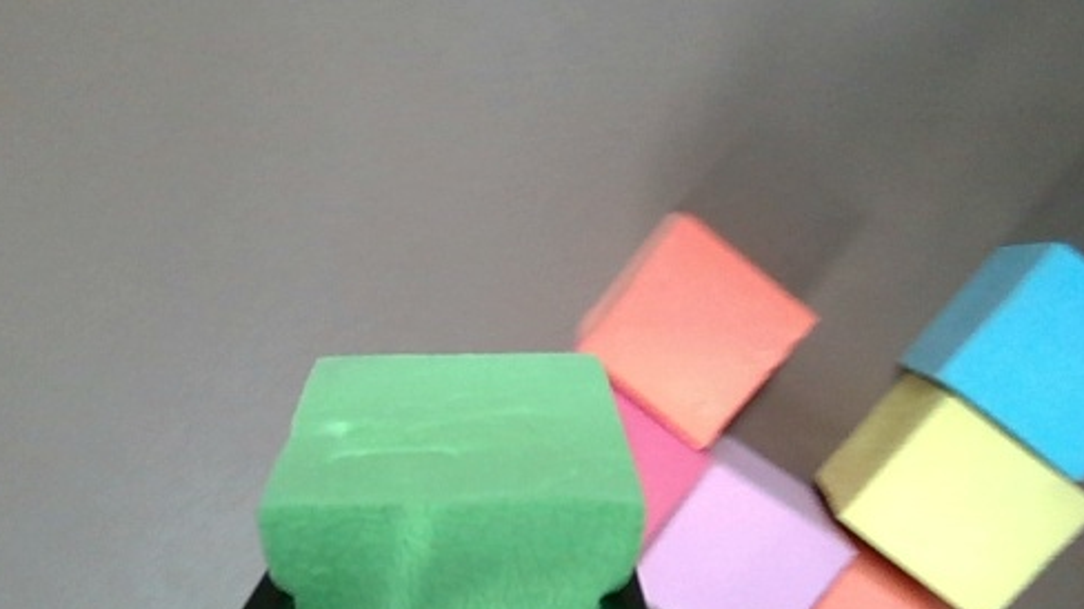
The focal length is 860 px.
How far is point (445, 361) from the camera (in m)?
0.190
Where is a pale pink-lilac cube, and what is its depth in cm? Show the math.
Location: (747, 552)
Endpoints: (678, 511), (813, 605)
Span in the image = √((813 - 678)² + (605 - 511)²) = 165 px
Actual span ≈ 5.8 cm
Depth = focal length × actual span / span in the image = 860 × 5.8 / 165 = 30.2 cm
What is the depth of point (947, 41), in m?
0.338
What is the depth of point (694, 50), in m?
0.347
